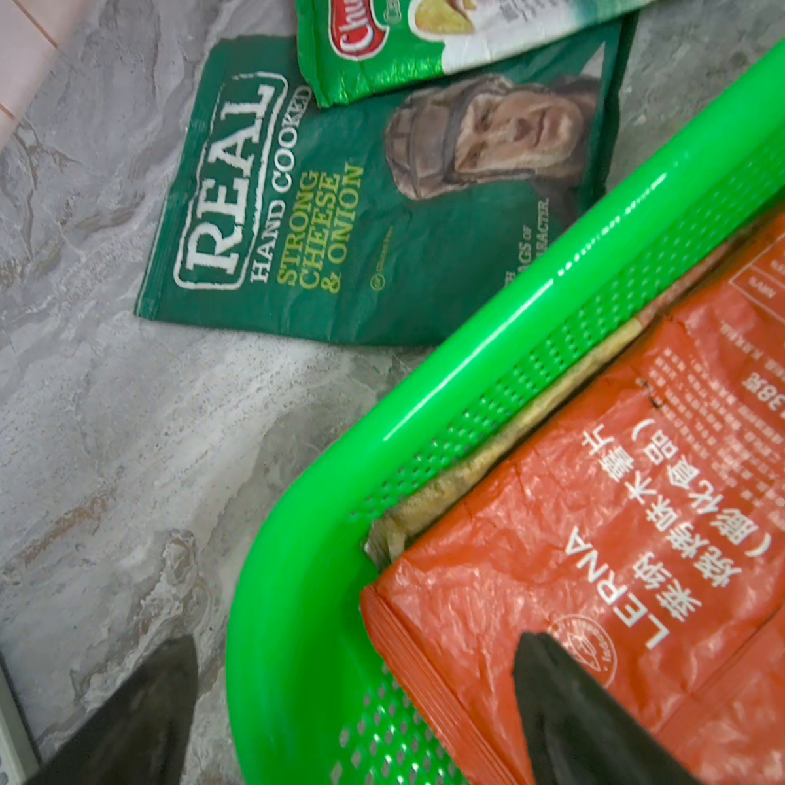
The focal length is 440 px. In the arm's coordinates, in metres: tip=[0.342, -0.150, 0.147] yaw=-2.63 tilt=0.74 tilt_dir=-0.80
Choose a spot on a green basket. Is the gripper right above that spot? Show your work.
Green basket: at (325, 721)
Spot straight below the gripper: (402, 592)
Error right in the image ~ -0.024 m
Error up in the image ~ -0.035 m
Image right, in the arm's axes = (cos(yaw), sin(yaw)) = (cos(-2.63), sin(-2.63)) = (-0.872, -0.490)
Image up, in the arm's axes = (-sin(yaw), cos(yaw)) = (0.490, -0.872)
Move = error right * image right + error up * image up = -0.024 * (-0.872, -0.490) + (-0.035) * (0.490, -0.872) = (0.004, 0.042) m
New position = tip + move = (0.342, -0.150) + (0.004, 0.042) = (0.346, -0.108) m
Length of the move = sqrt(0.004**2 + 0.042**2) = 0.042 m
Lined up (within 0.02 m)? 0.042 >= 0.02, so no
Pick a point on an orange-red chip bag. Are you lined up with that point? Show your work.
Orange-red chip bag: at (735, 527)
Spot straight below the gripper: (402, 592)
Error right in the image ~ 0.120 m
Error up in the image ~ 0.021 m
Image right, in the arm's axes = (cos(yaw), sin(yaw)) = (cos(-2.63), sin(-2.63)) = (-0.872, -0.490)
Image up, in the arm's axes = (-sin(yaw), cos(yaw)) = (0.490, -0.872)
Move = error right * image right + error up * image up = 0.120 * (-0.872, -0.490) + 0.021 * (0.490, -0.872) = (-0.094, -0.077) m
New position = tip + move = (0.342, -0.150) + (-0.094, -0.077) = (0.248, -0.227) m
Length of the move = sqrt((-0.094)**2 + (-0.077)**2) = 0.122 m
Lined up (within 0.02 m)? 0.122 >= 0.02, so no
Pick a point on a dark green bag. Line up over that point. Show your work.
Dark green bag: at (351, 224)
Spot straight below the gripper: (402, 592)
Error right in the image ~ -0.029 m
Error up in the image ~ 0.176 m
Image right, in the arm's axes = (cos(yaw), sin(yaw)) = (cos(-2.63), sin(-2.63)) = (-0.872, -0.490)
Image up, in the arm's axes = (-sin(yaw), cos(yaw)) = (0.490, -0.872)
Move = error right * image right + error up * image up = -0.029 * (-0.872, -0.490) + 0.176 * (0.490, -0.872) = (0.112, -0.139) m
New position = tip + move = (0.342, -0.150) + (0.112, -0.139) = (0.454, -0.289) m
Length of the move = sqrt(0.112**2 + (-0.139)**2) = 0.179 m
Lined up before the move (within 0.02 m)? 0.179 >= 0.02, so no
